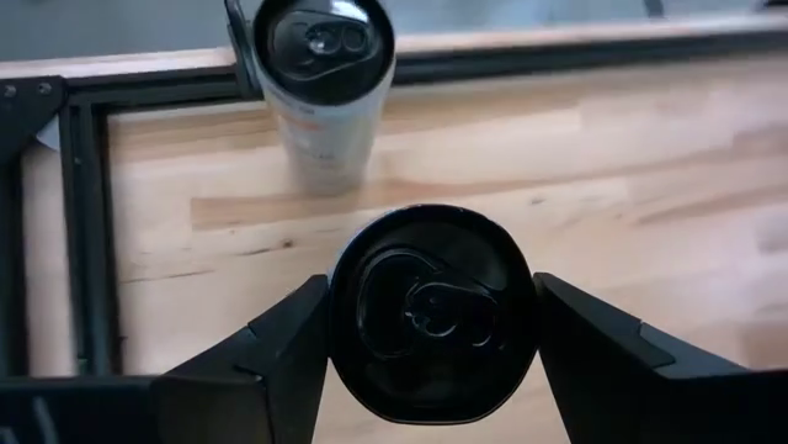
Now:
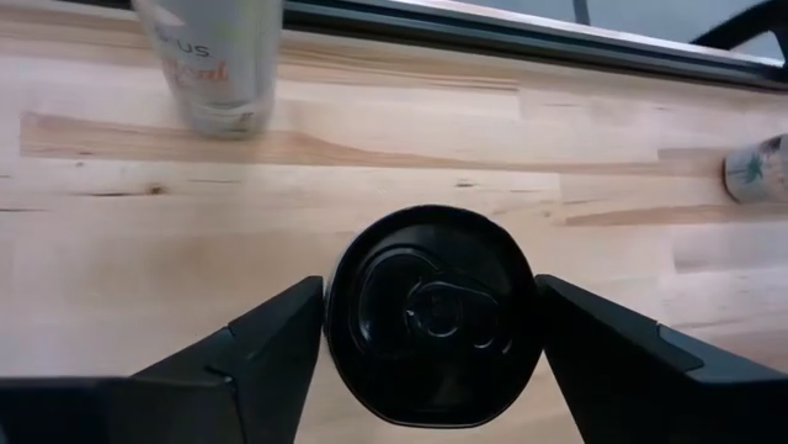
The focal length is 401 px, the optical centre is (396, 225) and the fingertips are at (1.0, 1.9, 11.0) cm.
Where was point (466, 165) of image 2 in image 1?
[537, 183]
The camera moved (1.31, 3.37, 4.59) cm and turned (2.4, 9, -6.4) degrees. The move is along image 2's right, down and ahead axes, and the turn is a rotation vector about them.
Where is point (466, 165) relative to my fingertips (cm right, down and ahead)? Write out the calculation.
Match in image 1: (537, 183)
Lens distortion: small
Without the rotation = (537, 183) rotated by (-2.4, -9, 6.4) degrees = (472, 213)
Disparity in y = 213 - 165 = 48 px
Pixels from centre = 213 - 225 = -12 px
Depth = (focal length * move down - pixels from centre * move ahead) / disparity = (401 * 3.37 - (-12) * 4.59) / 48 = (1351.37 - (-55.08)) / 48 = 1406.45 / 48 = 29.3 cm
Right of the camera = (x - centre x) * depth / focal length = (466 - 396) * 29.3 / 401 = 5.1 cm
Down from the camera = (y - centre y) * depth / focal length = (165 - 225) * 29.3 / 401 = -4.4 cm
From the fingertips = (right, down, depth) - fingertips = (5.1, -4.4, 29.3) - (1.0, 1.9, 11.0) = (4.1, -6.3, 18.3) cm
Between the fingers? no
